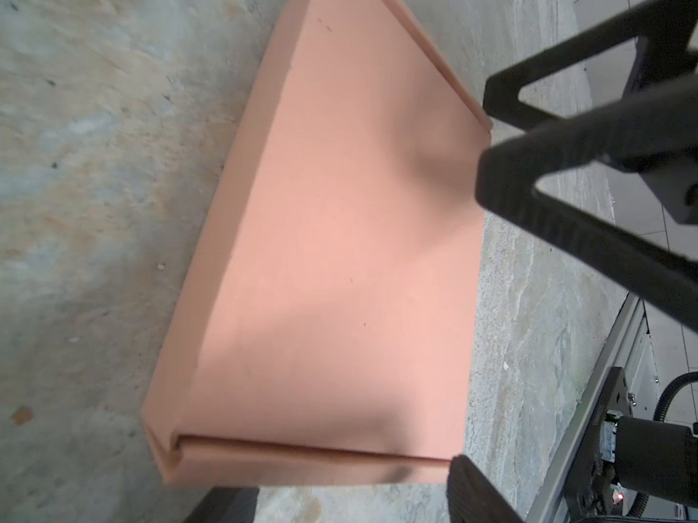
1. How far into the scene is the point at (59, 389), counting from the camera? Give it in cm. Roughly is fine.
8
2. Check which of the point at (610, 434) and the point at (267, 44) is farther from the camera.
point at (610, 434)
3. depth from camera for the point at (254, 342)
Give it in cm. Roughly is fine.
8
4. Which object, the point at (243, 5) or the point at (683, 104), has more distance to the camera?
point at (243, 5)
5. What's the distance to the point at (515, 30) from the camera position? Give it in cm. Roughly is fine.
31
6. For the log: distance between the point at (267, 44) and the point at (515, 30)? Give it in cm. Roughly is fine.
28
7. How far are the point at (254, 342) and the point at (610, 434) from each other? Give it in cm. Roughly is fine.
38
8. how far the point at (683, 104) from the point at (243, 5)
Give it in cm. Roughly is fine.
14
